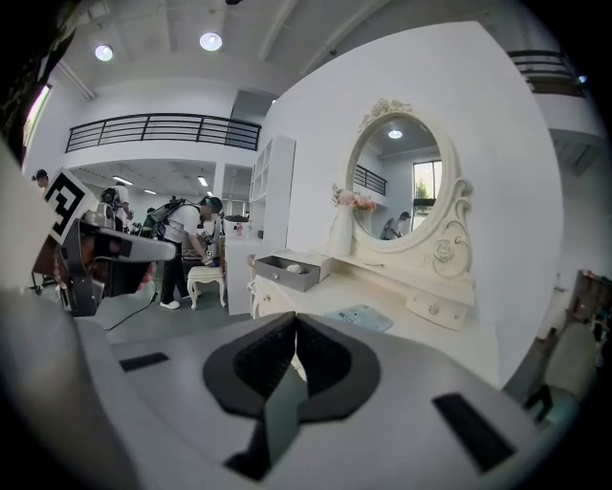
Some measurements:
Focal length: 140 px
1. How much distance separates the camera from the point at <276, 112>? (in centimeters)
217
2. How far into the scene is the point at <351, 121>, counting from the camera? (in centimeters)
69
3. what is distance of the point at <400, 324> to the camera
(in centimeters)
29
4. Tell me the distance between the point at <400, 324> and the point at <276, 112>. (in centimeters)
335
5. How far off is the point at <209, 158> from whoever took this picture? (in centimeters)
290
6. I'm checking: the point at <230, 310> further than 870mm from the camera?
Yep.
